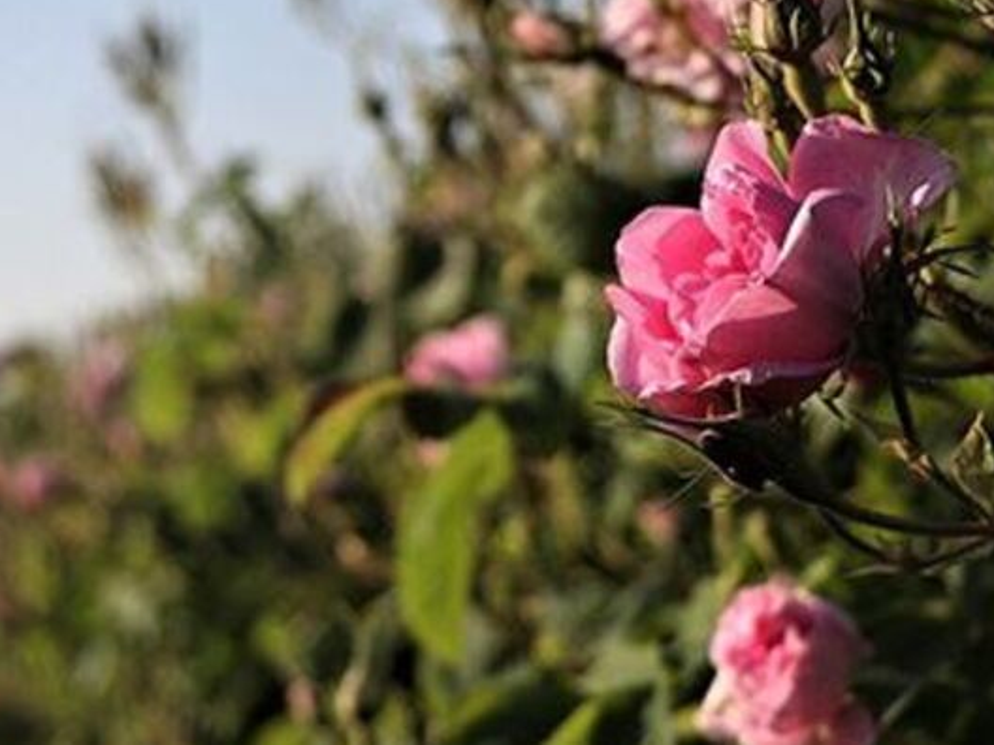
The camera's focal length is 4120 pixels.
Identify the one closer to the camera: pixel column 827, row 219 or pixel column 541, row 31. Pixel column 827, row 219.
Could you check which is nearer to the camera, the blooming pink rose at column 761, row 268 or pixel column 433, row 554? The blooming pink rose at column 761, row 268.
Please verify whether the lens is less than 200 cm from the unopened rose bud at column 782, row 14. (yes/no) Yes.
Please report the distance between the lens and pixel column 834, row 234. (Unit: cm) About 75.1 cm.
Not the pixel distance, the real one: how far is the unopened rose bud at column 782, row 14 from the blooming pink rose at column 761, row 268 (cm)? About 6.7 cm.
